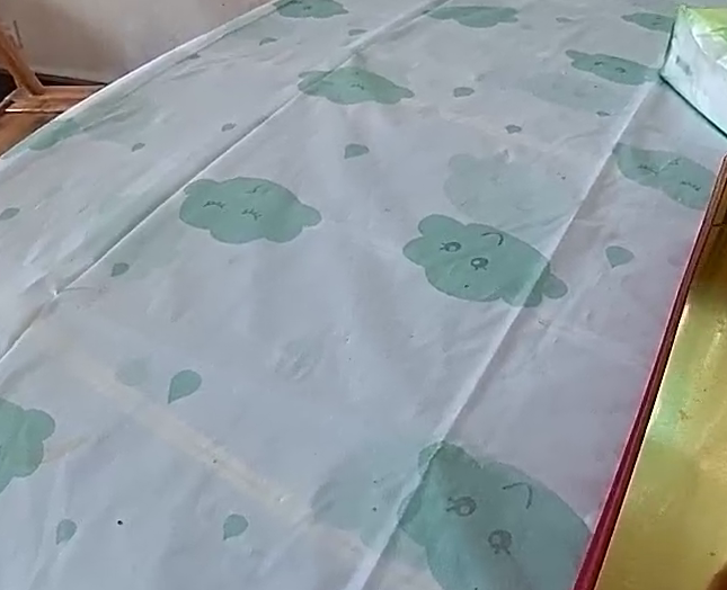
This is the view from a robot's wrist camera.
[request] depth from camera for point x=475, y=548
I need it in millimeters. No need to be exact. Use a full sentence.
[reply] Along the camera's viewing axis, point x=475, y=548 is 179mm out.
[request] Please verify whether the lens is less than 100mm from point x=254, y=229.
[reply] No
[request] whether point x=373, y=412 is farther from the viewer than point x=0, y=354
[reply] No
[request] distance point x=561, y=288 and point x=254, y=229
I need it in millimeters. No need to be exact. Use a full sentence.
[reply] Going straight from point x=561, y=288 to point x=254, y=229 covers 128mm.
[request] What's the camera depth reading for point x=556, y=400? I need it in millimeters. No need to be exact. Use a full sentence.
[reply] The z-distance from the camera to point x=556, y=400 is 215mm.
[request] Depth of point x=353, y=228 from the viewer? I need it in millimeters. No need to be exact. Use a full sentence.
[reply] Point x=353, y=228 appears at a camera distance of 287mm.
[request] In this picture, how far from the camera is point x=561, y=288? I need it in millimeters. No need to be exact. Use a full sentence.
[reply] The z-distance from the camera to point x=561, y=288 is 253mm.
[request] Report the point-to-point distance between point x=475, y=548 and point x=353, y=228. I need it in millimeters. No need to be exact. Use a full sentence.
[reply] The Euclidean distance from point x=475, y=548 to point x=353, y=228 measures 149mm.
